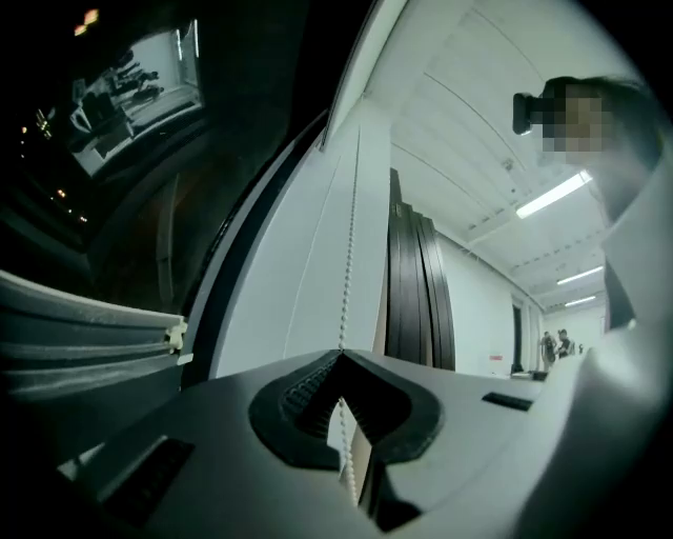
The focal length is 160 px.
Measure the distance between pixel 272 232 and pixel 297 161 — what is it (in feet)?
0.592

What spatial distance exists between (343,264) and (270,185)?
0.209 m

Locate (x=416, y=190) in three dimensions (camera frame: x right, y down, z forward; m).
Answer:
(0.953, -0.967, 1.679)

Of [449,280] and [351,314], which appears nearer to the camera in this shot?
[351,314]

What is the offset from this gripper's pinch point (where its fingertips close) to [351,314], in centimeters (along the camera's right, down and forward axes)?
(1.7, 2.6, 16.6)

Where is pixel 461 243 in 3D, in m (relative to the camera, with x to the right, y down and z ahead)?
(1.902, -0.407, 2.073)

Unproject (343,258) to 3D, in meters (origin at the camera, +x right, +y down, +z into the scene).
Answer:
(0.011, -0.023, 0.306)

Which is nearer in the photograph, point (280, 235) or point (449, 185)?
point (280, 235)

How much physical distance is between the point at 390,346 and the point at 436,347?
1.031ft

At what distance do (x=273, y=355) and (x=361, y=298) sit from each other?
7.03 inches

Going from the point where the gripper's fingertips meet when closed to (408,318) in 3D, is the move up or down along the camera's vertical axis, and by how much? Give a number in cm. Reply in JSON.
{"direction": "down", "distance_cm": 10.9}

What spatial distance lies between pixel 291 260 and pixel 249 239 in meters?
0.079

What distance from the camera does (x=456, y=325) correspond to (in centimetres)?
170.7

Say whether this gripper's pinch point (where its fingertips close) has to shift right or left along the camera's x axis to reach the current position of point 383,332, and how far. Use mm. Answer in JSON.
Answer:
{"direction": "right", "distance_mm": 98}

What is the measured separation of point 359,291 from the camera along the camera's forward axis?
294mm

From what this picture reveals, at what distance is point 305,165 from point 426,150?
5.219 ft

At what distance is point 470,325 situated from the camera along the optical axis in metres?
1.797

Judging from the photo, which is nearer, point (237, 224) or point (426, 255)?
point (237, 224)

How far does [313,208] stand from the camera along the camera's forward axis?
32.2 centimetres

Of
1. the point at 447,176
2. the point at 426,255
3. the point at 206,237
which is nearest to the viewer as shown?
the point at 206,237

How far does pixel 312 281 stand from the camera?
0.899ft

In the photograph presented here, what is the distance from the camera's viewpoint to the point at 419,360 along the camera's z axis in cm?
45.8

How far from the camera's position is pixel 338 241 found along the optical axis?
1.029 feet

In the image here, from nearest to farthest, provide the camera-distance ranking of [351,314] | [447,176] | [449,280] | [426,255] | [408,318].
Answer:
[351,314] → [408,318] → [426,255] → [447,176] → [449,280]

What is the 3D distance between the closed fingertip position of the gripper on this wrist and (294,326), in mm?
158

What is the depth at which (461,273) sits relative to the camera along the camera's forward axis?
202.1 cm

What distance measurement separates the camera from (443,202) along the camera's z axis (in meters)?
1.723
